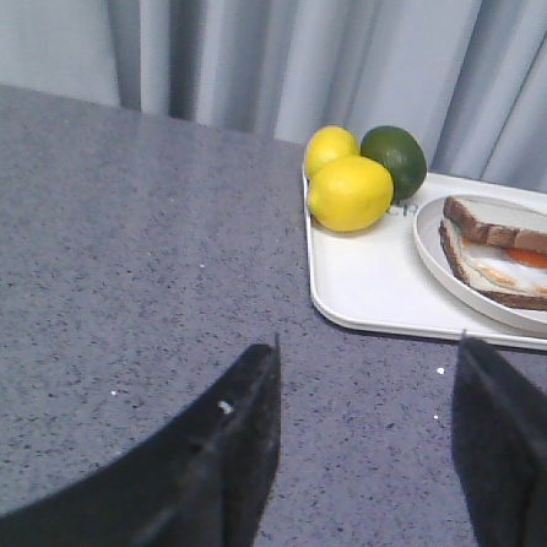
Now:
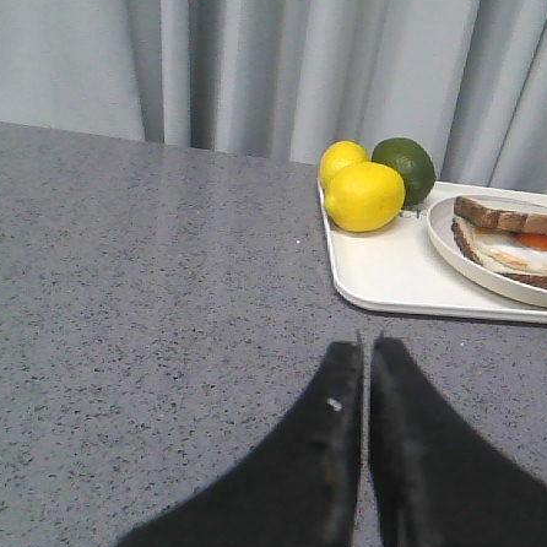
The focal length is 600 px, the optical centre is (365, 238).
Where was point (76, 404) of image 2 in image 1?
[27, 436]
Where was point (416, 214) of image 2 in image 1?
[403, 210]
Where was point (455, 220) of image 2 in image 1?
[443, 223]
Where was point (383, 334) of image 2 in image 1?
[358, 356]
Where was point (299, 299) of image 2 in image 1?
[274, 312]
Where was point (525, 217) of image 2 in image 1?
[516, 232]
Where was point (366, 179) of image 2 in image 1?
[352, 178]
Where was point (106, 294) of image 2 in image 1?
[66, 301]
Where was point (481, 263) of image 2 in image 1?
[467, 278]
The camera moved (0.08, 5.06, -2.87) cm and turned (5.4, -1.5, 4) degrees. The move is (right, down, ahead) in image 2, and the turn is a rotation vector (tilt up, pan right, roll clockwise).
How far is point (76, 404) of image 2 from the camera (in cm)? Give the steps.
In image 1: (27, 436)
Lens distortion: small
Corrected for the turn = (27, 436) rotated by (-5.4, 1.5, -4) degrees = (52, 521)
Parallax in y = 521 - 404 = 117 px
Pixels from centre = 521 - 238 = 283 px
Depth = (focal length * move down - pixels from centre * move ahead) / parallax = (600 * 5.06 - 283 * (-2.87)) / 117 = (3036 - (-812.21)) / 117 = 3848.21 / 117 = 32.9 cm
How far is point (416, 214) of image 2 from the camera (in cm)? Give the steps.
In image 1: (403, 210)
Lens distortion: small
Corrected for the turn = (403, 210) rotated by (-5.4, 1.5, -4) degrees = (419, 263)
Parallax in y = 263 - 214 = 49 px
Pixels from centre = 263 - 238 = 25 px
Depth = (focal length * move down - pixels from centre * move ahead) / parallax = (600 * 5.06 - 25 * (-2.87)) / 49 = (3036 - (-71.75)) / 49 = 3107.75 / 49 = 63.4 cm
